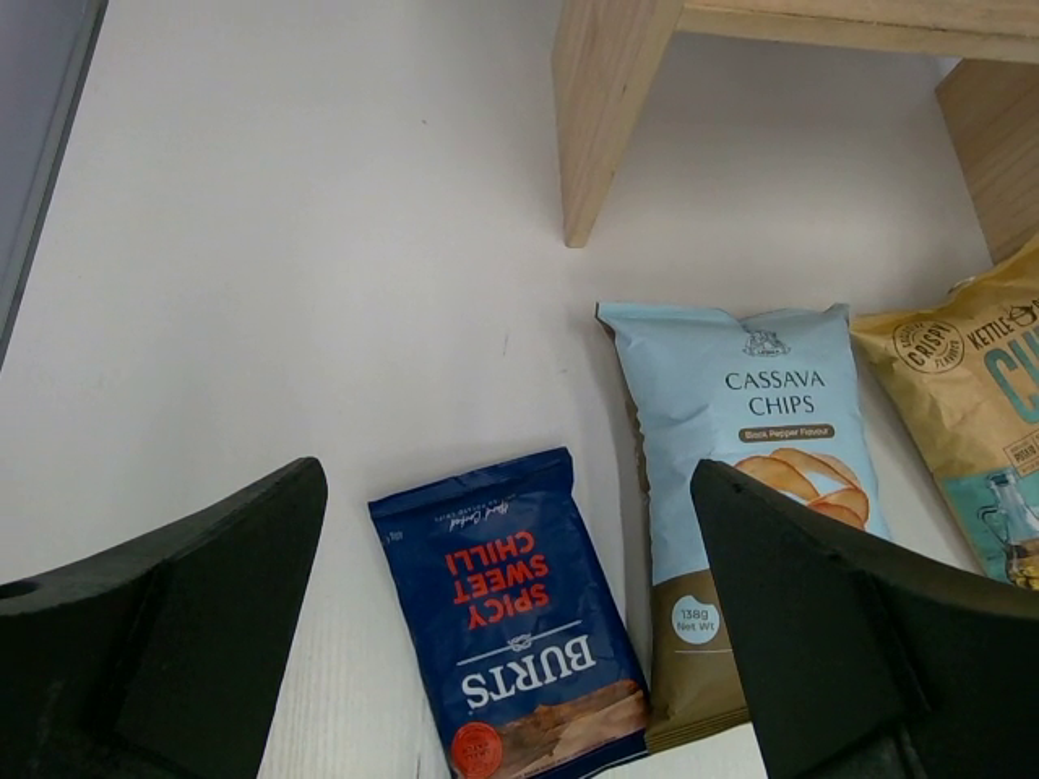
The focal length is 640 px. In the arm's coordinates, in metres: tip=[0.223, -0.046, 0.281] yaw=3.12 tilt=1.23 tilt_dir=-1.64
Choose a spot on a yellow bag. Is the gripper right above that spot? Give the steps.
Yellow bag: at (958, 364)
Going straight down, the gripper lands at: (464, 572)
Error right in the picture ~ 0.319 m
Error up in the picture ~ 0.136 m
Picture right, in the arm's axes = (cos(yaw), sin(yaw)) = (cos(3.12), sin(3.12)) = (-1.000, 0.022)
Picture up, in the arm's axes = (-sin(yaw), cos(yaw)) = (-0.022, -1.000)
Move = error right * picture right + error up * picture up = 0.319 * (-1.000, 0.022) + 0.136 * (-0.022, -1.000) = (-0.322, -0.129) m
Target = tip + move = (0.223, -0.046) + (-0.322, -0.129) = (-0.099, -0.175) m
Distance to move = sqrt((-0.322)**2 + (-0.129)**2) = 0.347 m
Lined up (within 0.02 m)? 0.347 >= 0.02, so no
